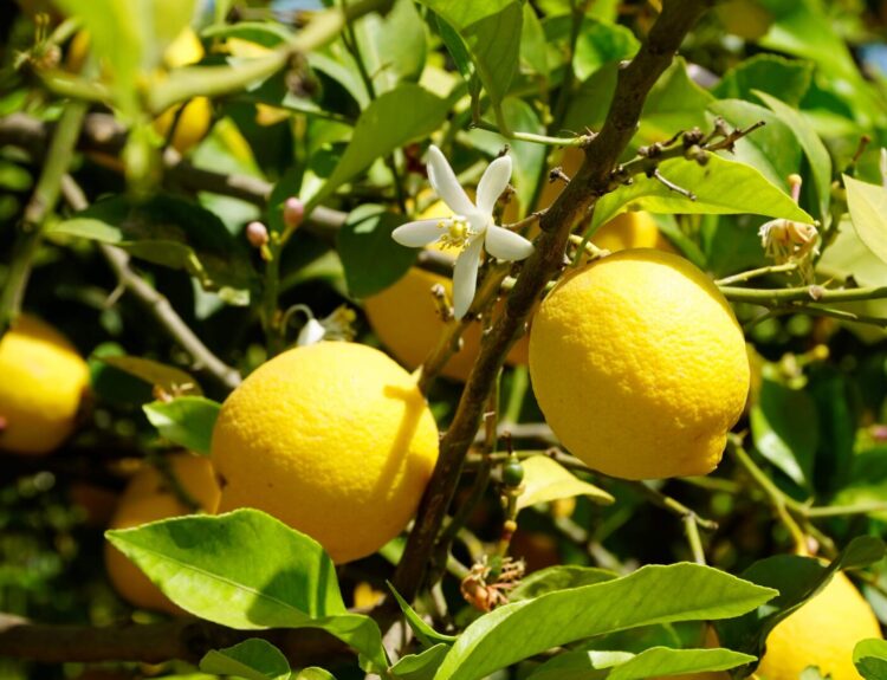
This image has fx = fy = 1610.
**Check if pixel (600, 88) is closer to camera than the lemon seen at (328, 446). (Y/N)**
N

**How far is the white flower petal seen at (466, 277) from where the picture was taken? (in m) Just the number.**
0.466

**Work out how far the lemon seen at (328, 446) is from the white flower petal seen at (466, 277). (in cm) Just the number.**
6.6

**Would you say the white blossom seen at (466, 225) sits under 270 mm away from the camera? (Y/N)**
N

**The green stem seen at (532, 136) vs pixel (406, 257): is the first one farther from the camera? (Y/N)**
N

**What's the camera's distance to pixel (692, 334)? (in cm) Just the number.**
44.1

